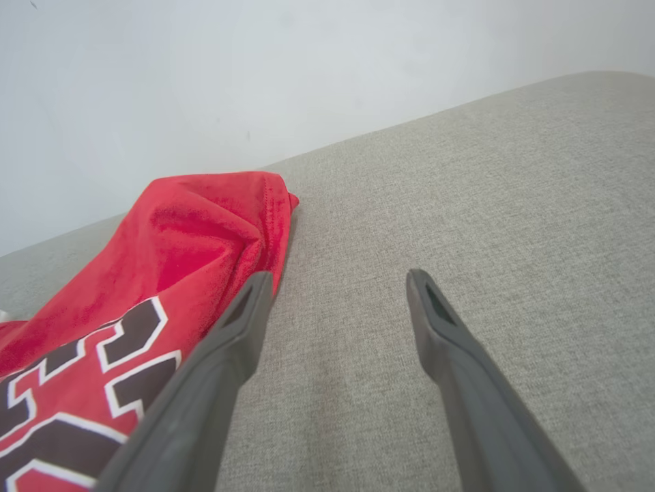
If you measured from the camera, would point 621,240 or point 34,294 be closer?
point 621,240
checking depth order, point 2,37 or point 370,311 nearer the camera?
point 370,311
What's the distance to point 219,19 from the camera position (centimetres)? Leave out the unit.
48.6
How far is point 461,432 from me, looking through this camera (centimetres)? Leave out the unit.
6.4
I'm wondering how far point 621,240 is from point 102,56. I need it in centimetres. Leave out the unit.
64.7
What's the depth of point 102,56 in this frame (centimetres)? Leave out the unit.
50.9
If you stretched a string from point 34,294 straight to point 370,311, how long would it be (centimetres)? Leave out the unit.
33.2
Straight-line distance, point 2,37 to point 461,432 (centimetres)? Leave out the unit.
73.1
